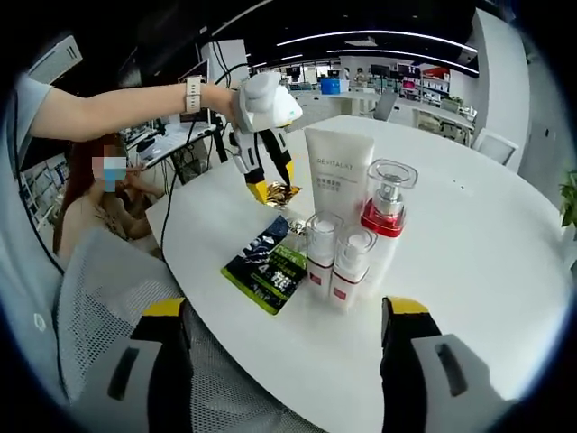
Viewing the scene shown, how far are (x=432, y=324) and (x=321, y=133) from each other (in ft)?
0.488

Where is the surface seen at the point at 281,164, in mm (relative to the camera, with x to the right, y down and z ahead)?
(-8, -90, 323)

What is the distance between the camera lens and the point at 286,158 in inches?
12.52

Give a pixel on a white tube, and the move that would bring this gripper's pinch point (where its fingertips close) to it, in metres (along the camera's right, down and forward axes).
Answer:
(338,167), offset (0.031, -0.095, 0.018)

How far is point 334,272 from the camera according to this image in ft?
0.527

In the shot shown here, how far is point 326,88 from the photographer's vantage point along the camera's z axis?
88.32 inches

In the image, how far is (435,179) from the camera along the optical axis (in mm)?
387

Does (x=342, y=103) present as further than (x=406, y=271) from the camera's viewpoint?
Yes

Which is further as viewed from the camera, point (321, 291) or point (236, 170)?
point (236, 170)

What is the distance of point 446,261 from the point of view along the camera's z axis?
0.708 ft

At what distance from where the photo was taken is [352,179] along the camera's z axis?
0.143m

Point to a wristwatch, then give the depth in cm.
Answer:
(192, 94), 20.3 cm

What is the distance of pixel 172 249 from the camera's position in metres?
0.319

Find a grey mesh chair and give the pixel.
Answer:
(99,289)

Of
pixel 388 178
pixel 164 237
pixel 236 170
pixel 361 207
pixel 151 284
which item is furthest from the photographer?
pixel 236 170

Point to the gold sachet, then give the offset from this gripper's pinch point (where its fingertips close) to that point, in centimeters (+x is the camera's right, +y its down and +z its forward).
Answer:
[282, 192], offset (-1.8, -9.8, 20.7)

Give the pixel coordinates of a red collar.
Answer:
[385,213]

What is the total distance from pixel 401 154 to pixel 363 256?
552 millimetres

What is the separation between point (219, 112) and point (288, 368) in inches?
13.35

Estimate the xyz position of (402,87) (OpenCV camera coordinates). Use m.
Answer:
(2.706, -3.018, 3.033)

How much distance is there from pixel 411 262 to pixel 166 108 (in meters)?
0.419

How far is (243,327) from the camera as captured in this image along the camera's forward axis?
201mm
